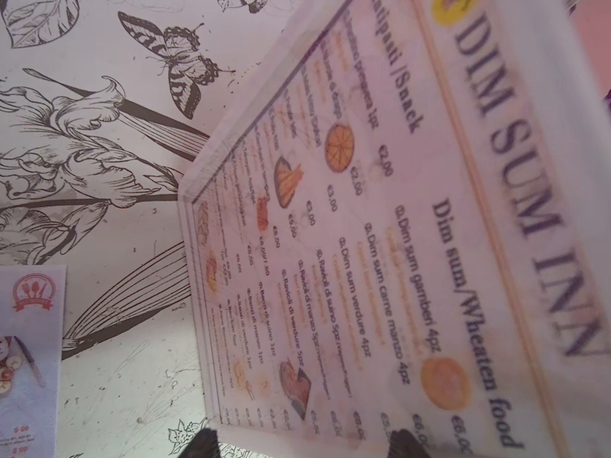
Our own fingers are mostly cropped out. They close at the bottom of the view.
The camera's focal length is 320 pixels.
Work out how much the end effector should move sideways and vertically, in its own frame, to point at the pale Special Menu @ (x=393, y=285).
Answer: Right: 0.027 metres, up: 0.037 metres
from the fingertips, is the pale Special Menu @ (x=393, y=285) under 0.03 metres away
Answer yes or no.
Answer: No
